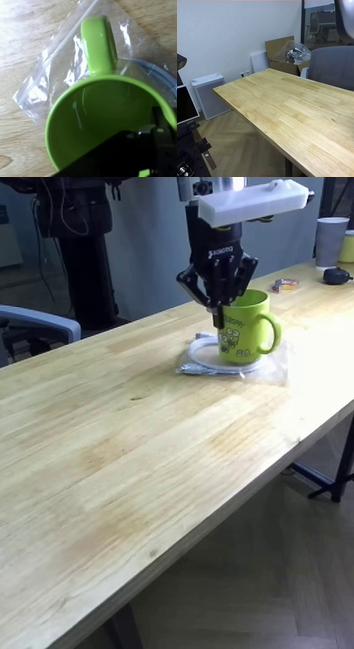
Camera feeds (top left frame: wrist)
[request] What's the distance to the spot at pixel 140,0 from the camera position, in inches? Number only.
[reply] 8.6
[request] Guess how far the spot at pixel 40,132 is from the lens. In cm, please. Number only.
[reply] 28.2
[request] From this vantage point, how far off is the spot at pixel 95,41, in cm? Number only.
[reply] 14.1
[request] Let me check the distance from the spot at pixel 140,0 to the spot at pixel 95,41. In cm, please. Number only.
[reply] 10.9
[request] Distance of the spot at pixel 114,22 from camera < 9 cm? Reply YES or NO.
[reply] NO
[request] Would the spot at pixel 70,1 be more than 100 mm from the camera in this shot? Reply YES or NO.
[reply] YES
